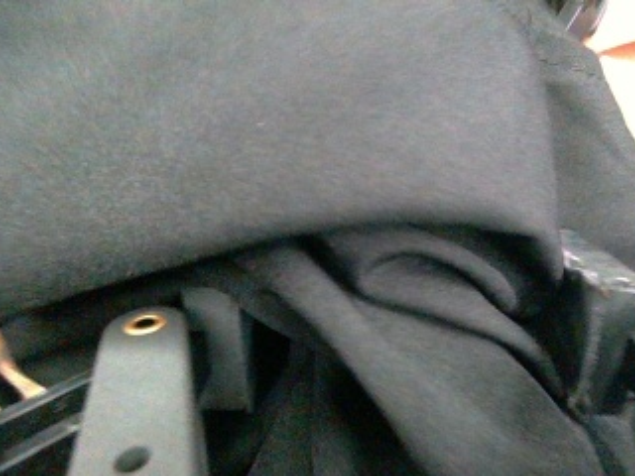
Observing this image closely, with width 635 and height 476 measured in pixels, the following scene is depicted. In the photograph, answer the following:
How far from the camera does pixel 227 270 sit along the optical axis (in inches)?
3.15

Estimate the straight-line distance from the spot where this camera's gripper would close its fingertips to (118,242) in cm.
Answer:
6.5

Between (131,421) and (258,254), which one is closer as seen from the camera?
(131,421)

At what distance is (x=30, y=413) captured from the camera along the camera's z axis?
0.225 ft

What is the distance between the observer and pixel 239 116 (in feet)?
0.240

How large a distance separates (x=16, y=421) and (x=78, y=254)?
0.085ft

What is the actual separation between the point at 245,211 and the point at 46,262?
1.29 inches

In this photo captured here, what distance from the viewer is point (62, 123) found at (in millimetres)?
77

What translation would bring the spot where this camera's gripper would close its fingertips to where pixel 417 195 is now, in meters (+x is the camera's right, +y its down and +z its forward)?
(-0.003, -0.013, -0.042)

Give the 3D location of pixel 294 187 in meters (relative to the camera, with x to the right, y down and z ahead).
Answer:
(-0.004, -0.008, 0.070)

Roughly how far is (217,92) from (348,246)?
0.115 feet

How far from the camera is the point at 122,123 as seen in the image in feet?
0.247

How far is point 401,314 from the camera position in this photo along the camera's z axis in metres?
0.077

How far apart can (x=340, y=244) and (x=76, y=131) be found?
49 millimetres

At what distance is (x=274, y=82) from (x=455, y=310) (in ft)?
0.169

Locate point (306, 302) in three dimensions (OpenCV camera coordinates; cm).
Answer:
(-0.2, 1.1, 7.5)

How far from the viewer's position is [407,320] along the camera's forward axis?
77 millimetres

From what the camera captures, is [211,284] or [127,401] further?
[211,284]

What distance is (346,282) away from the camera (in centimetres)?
7.8

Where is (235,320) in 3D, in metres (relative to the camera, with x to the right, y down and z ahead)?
(-0.015, 0.015, 0.081)

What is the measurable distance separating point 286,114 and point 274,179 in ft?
0.039

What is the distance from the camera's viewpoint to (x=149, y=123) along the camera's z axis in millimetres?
75
